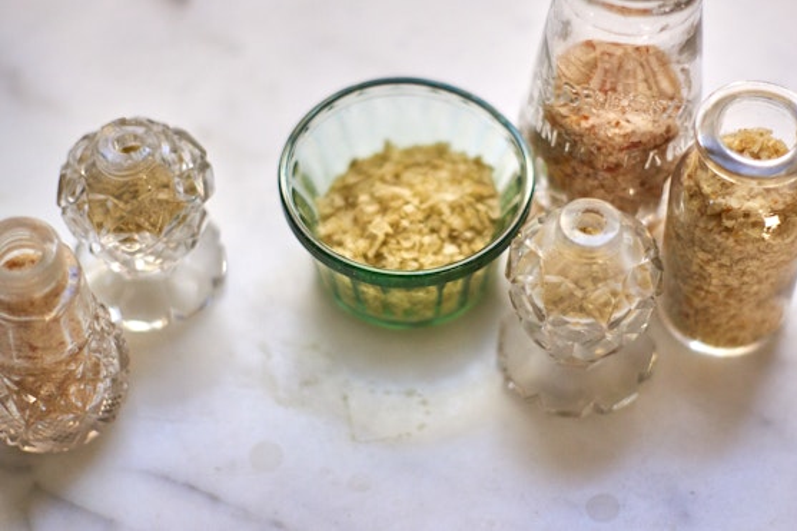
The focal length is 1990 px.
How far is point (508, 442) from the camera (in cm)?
61.9
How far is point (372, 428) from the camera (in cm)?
62.1
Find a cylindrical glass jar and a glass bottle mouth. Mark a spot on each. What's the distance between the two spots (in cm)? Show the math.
Cylindrical glass jar: at (740, 219), depth: about 58.6 cm
Glass bottle mouth: at (759, 116), depth: about 59.2 cm
Difference in the image plane: about 3.1 cm
Depth difference = 59.2 - 58.6 = 0.6 cm
Straight-line distance = sqrt(difference in the image plane^2 + depth difference^2) = sqrt(3.1^2 + 0.6^2) = 3.2 cm
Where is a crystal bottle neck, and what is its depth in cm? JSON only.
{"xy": [125, 149], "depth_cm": 60.3}
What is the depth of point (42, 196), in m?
0.66
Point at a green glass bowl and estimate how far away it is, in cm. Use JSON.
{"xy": [404, 129], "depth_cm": 66.5}
